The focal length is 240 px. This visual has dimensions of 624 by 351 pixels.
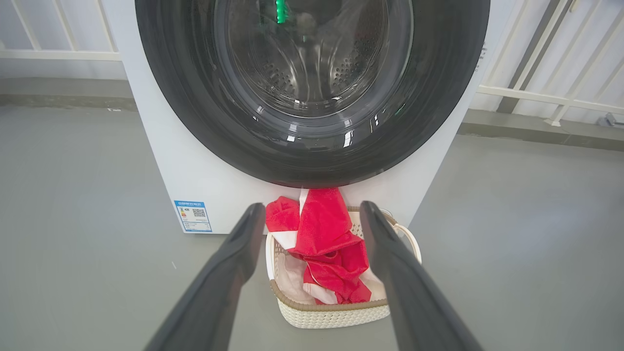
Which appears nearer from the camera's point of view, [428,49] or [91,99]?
[428,49]

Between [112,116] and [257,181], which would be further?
[112,116]

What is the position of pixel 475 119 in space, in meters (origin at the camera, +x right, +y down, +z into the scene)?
(0.975, -0.410, 1.416)

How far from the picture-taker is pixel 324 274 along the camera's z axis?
0.492 meters

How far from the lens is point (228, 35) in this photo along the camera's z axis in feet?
1.229

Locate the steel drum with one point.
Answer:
(312, 63)

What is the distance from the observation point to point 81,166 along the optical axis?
837mm

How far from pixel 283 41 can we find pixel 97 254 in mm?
685

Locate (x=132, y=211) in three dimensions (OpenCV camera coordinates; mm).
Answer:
(-554, 74, 703)

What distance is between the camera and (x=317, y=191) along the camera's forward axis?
1.711 ft

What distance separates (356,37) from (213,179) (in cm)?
39.2

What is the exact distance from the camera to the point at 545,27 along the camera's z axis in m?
1.141

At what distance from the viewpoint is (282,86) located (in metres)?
0.441

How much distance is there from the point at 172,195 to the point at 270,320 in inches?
14.14

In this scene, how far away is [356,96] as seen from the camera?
444 millimetres

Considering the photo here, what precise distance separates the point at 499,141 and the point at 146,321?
1.784 metres

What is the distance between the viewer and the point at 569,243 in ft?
2.521

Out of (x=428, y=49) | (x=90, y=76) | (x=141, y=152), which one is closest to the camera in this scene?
(x=428, y=49)
